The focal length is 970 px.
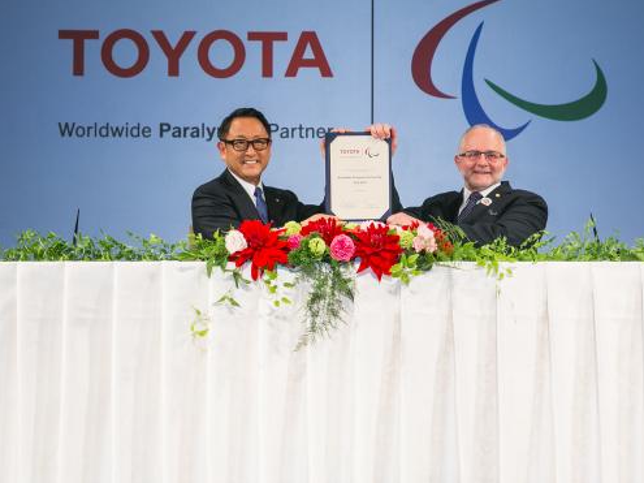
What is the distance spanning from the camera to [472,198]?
15.1 ft

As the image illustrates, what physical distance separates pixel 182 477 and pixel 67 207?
114 inches

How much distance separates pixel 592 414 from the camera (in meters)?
3.31

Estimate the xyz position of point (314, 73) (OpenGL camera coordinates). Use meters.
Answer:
(-0.05, 1.01, -5.84)

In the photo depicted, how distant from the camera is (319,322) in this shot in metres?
3.31

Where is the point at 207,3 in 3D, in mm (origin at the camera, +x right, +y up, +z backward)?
(-688, 1434, -5878)

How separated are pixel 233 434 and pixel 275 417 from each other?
0.15 meters

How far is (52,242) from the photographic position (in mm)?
3554

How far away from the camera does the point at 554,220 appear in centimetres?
574

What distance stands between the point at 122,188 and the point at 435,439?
10.4 ft

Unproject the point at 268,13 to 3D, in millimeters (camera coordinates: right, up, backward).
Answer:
(-321, 1374, -5872)

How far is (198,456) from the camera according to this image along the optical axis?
3352 millimetres

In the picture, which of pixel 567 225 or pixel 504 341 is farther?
pixel 567 225

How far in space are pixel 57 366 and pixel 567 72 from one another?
367cm

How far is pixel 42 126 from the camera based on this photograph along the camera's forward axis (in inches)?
231

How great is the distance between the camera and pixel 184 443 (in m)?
3.34

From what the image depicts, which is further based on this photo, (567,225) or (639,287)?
(567,225)

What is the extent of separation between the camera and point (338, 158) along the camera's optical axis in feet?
13.0

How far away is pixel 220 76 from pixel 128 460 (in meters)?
3.07

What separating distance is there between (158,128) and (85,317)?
2.65 m

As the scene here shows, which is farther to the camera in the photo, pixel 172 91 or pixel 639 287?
pixel 172 91
